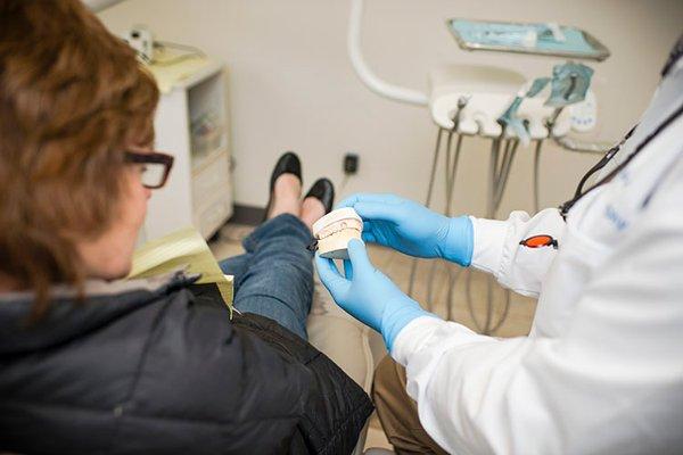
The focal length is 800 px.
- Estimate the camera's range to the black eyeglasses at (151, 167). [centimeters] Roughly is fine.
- 87 cm, roughly.
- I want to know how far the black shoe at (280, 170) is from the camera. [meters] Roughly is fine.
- It's 1.81 m away.
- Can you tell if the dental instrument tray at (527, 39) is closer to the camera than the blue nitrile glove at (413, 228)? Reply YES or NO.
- NO
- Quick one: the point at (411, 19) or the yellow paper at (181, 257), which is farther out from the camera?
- It would be the point at (411, 19).
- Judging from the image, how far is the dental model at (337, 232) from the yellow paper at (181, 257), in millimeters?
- Approximately 216 mm.
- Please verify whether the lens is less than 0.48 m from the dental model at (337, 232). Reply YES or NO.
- NO
